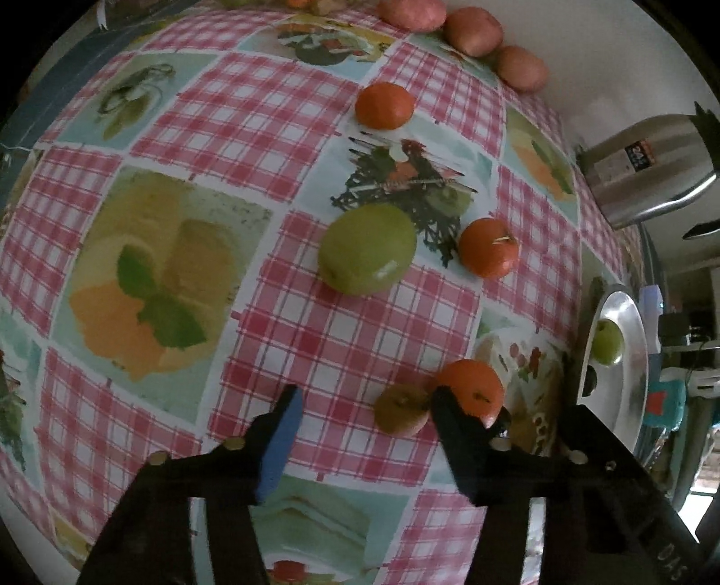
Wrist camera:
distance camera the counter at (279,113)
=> Estimated at 134 millimetres.
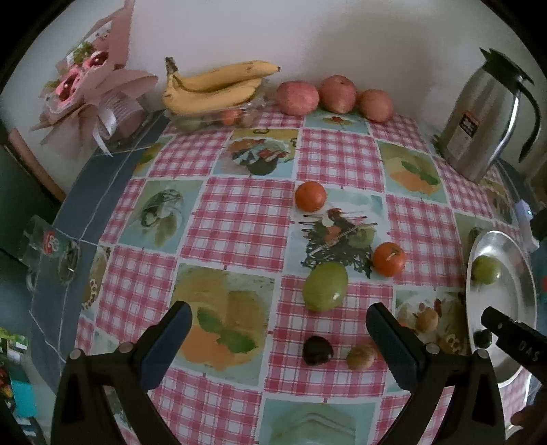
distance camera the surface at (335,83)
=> Estimated at 291 millimetres.
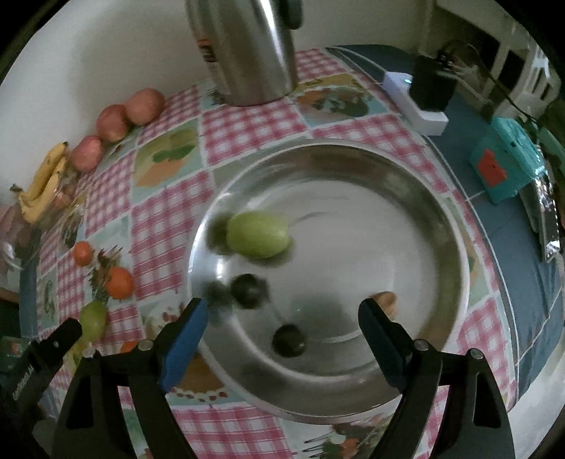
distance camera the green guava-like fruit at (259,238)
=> Estimated at 161 millimetres.
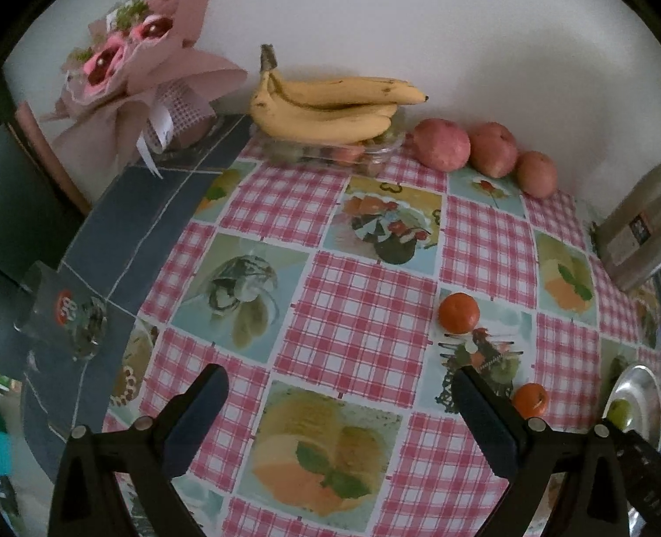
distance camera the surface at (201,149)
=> Estimated at 373 millimetres.
